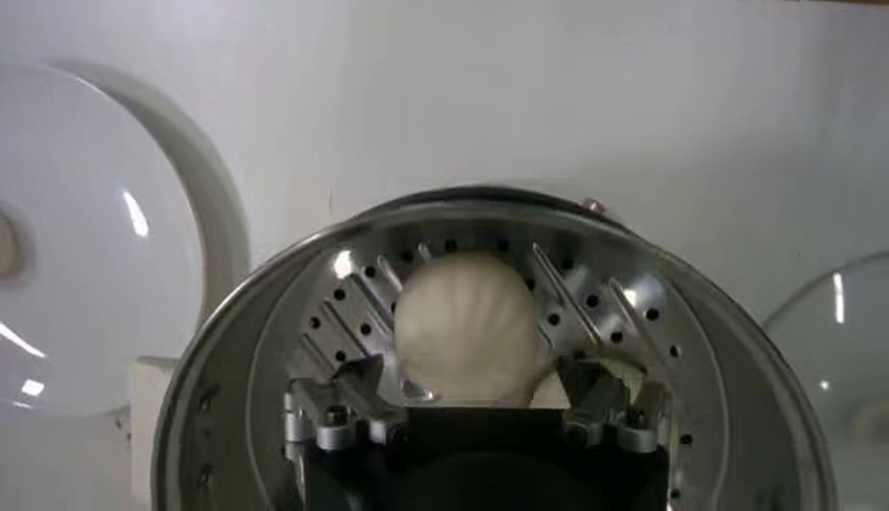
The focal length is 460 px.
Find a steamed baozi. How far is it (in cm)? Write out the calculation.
Location: (466, 331)
Edge pixels: (398, 343), (536, 317)
Size in the image = √((536 - 398)² + (343 - 317)²) = 140 px
True size ≈ 7.6 cm
Distance from the camera = focal length × true size / size in the image = 460 × 7.6 / 140 = 25.0 cm
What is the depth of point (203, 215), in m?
0.41
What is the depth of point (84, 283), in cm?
43.0
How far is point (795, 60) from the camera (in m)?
0.34
